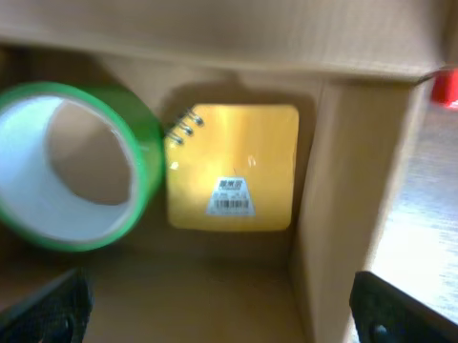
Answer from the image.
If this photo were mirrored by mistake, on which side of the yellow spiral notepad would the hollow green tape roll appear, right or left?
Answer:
right
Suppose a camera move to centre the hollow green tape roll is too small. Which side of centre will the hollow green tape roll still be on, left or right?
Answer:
left
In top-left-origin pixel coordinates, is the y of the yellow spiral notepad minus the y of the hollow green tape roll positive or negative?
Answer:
negative
